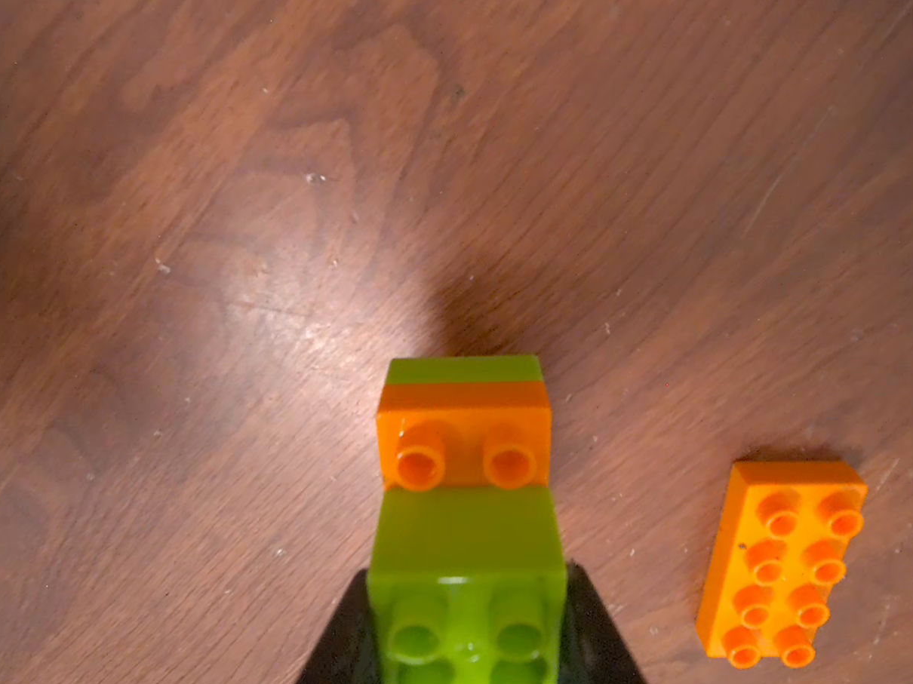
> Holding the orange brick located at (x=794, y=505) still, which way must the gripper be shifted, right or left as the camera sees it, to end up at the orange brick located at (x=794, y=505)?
Right
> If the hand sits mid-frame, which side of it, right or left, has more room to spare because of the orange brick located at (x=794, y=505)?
Left
